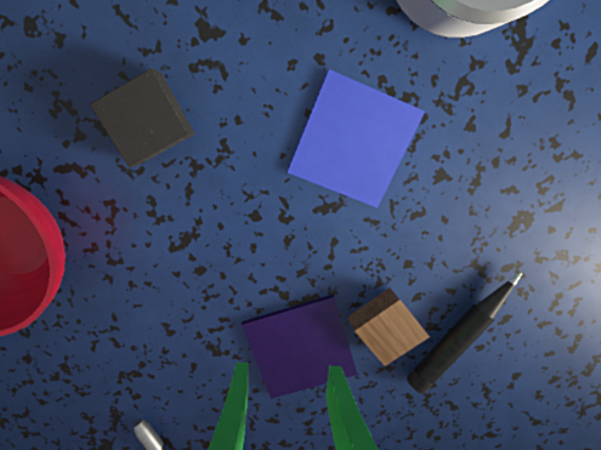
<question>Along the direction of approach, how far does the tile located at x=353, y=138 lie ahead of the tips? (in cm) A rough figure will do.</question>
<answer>9 cm</answer>
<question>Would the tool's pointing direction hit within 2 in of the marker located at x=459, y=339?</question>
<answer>nope</answer>
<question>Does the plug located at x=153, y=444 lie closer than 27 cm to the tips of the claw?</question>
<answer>yep</answer>
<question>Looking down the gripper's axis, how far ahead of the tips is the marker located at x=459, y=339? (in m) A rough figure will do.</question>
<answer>0.08 m</answer>
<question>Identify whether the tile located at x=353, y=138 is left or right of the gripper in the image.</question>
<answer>right</answer>
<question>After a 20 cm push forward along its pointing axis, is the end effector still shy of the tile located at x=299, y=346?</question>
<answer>nope</answer>
